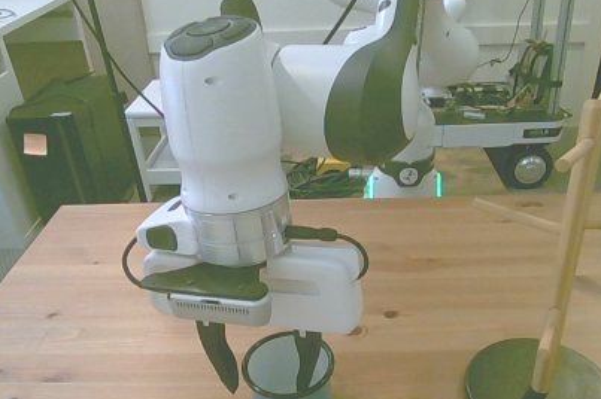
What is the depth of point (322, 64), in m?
0.457
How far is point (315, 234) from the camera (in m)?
0.471
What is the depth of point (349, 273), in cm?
48.0
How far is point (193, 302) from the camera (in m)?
0.532
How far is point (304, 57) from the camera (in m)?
0.468
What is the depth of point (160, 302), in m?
0.545
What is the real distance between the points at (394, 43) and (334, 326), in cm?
23.8
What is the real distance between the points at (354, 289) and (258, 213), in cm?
10.7
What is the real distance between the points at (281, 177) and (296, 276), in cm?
8.3
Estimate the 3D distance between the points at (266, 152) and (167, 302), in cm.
19.6
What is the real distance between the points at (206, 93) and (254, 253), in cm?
13.1
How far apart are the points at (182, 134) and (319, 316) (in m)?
0.189
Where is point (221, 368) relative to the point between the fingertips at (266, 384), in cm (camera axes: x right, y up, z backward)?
-4.4, 1.9, 0.9
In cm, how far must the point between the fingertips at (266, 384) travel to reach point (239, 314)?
10.2
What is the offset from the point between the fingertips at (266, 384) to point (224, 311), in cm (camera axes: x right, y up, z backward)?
-3.2, 8.1, 5.9
